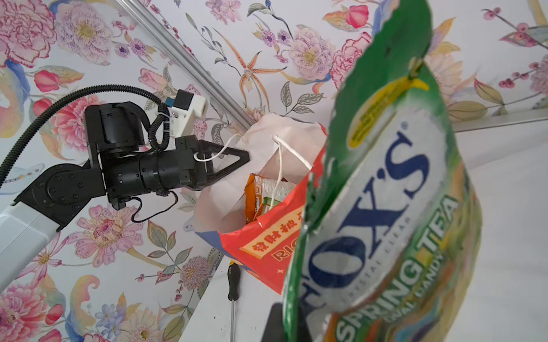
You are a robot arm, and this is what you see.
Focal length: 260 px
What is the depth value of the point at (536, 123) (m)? It's roughly 0.38 meters from the lens.
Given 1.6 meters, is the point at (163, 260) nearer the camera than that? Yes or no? yes
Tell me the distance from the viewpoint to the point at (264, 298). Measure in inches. Around 22 inches.
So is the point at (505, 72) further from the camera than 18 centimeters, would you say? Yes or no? yes
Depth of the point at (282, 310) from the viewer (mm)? I'd estimate 84 millimeters.
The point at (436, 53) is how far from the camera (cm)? Its depth is about 44 centimeters.
